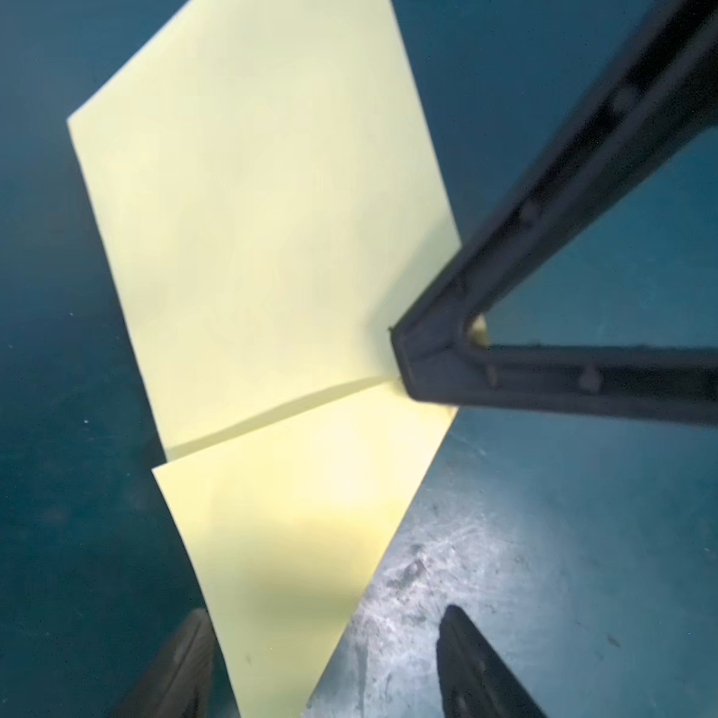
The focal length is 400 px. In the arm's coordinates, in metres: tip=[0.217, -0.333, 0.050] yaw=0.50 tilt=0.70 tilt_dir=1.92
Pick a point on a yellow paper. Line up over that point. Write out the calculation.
Yellow paper: at (253, 140)
Going straight down, the gripper lands at: (308, 572)
Offset right in the image ≈ -0.022 m
Offset up in the image ≈ 0.131 m
Image right, in the arm's axes = (cos(yaw), sin(yaw)) = (cos(0.50), sin(0.50)) = (0.878, 0.479)
Image up, in the arm's axes = (-sin(yaw), cos(yaw)) = (-0.479, 0.878)
Move = offset right × image right + offset up × image up = -0.022 × (0.878, 0.479) + 0.131 × (-0.479, 0.878) = (-0.082, 0.104) m
New position = tip + move = (0.217, -0.333) + (-0.082, 0.104) = (0.135, -0.229) m
Length of the move = √((-0.082)² + 0.104²) = 0.132 m
Already lined up (within 0.02 m)? 0.132 ≥ 0.02, so no
